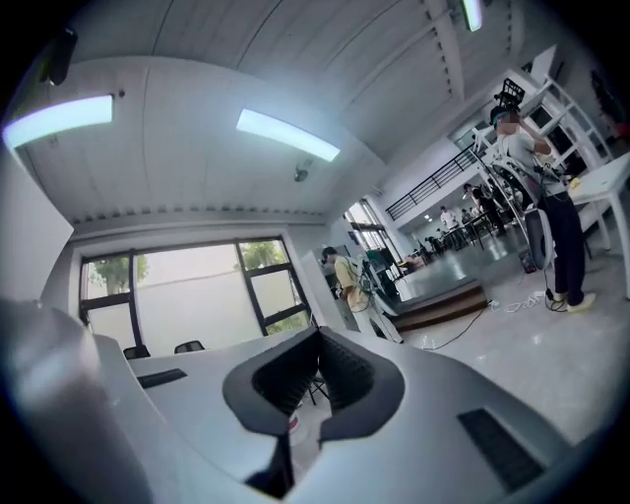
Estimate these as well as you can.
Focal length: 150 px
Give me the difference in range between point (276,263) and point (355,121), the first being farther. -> 3.6 feet
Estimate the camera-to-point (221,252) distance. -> 6.9 feet
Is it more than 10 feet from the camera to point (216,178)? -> Nope
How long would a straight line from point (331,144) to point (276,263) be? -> 6.8 feet
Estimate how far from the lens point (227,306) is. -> 6.1 feet
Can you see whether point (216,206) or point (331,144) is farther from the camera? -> Point (216,206)
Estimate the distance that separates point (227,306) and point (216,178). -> 5.6 feet
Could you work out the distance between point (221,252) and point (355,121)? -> 8.8 feet
